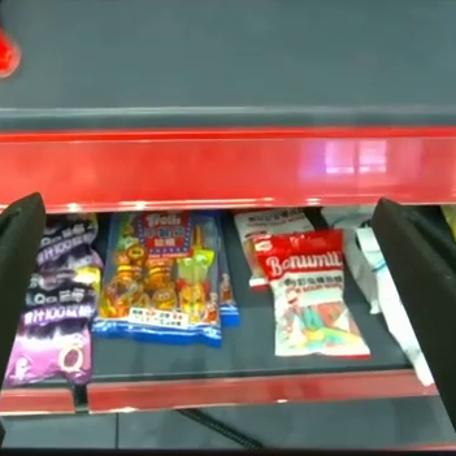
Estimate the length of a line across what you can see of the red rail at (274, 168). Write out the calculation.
Actual size ≈ 3.8 cm
Edge pixels: (274, 130), (275, 205)
Size in pixels = √((275 − 274)² + (205 − 130)²) = 75 px
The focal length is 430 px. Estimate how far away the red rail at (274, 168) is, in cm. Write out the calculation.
Distance = focal length × actual size ÷ size in pixels = 430 × 3.8 ÷ 75 = 21.8 cm
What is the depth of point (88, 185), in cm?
20.6
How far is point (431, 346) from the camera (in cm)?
9.8
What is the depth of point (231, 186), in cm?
21.0
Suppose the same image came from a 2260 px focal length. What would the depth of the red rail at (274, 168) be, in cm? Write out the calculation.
Distance = focal length × actual size ÷ size in pixels = 2260 × 3.8 ÷ 75 = 114.5 cm
